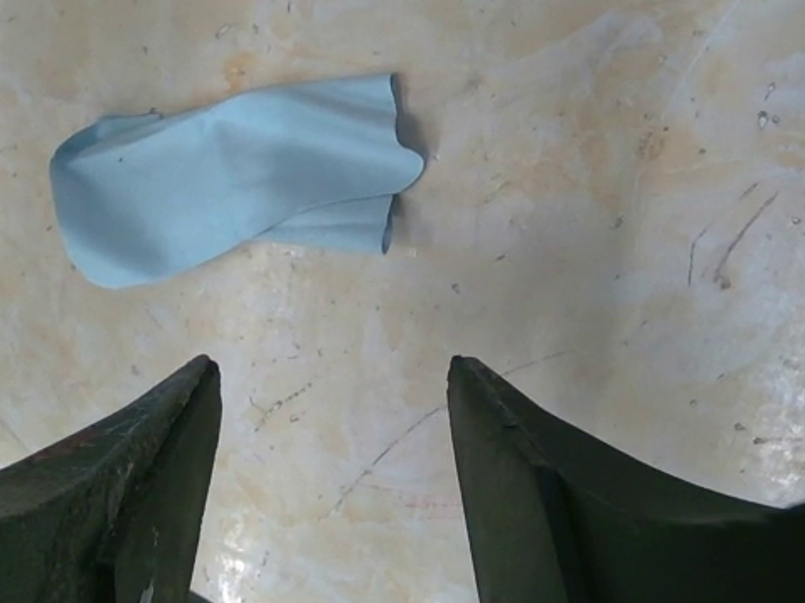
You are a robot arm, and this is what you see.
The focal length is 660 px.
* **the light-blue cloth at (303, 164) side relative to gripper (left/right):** Left.
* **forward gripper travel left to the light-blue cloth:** 85 millimeters.
